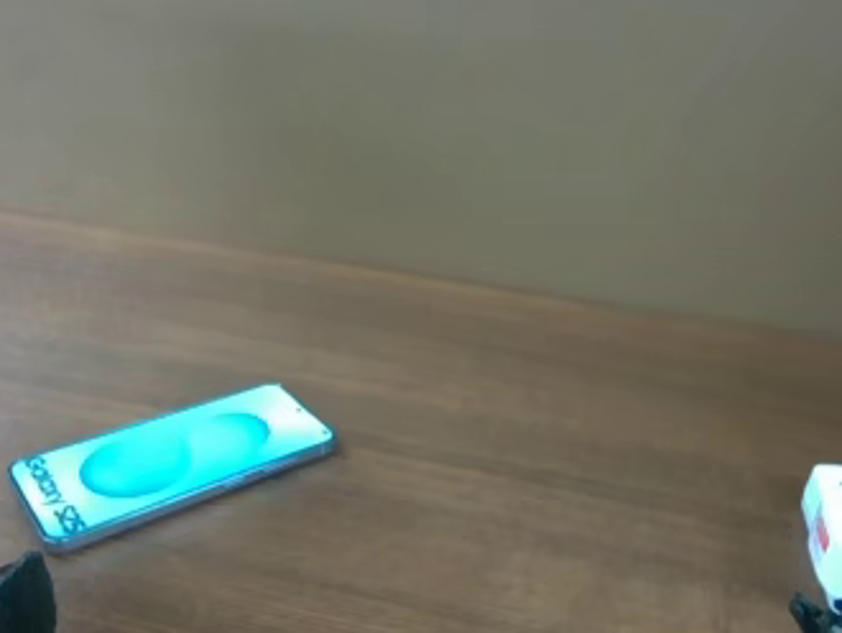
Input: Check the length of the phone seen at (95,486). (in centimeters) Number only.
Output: 14.1
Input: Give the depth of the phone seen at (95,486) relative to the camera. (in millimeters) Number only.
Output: 378
